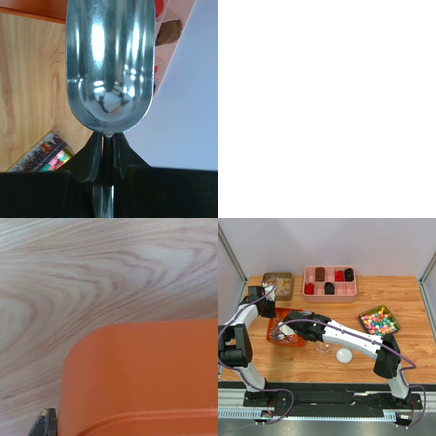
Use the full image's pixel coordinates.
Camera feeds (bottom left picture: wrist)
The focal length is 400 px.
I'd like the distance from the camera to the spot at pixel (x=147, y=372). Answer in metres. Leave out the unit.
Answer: 0.109
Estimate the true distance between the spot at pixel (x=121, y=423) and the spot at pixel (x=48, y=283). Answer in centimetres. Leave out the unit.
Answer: 12.5
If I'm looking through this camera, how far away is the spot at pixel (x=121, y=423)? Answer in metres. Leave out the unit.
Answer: 0.095
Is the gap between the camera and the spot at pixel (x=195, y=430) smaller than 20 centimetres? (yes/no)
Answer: yes
